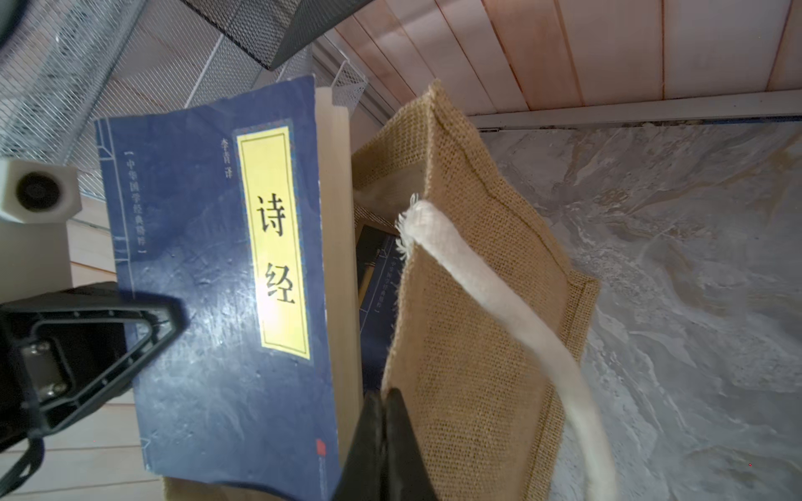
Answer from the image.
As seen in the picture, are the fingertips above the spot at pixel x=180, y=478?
Yes.

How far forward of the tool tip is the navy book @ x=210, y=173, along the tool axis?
About 0.057 m.

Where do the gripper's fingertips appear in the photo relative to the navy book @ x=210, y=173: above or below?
The gripper's fingertips appear below the navy book @ x=210, y=173 in the photo.

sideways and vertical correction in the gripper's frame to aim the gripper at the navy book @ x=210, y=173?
The gripper should go 0.075 m left and 0.061 m up.

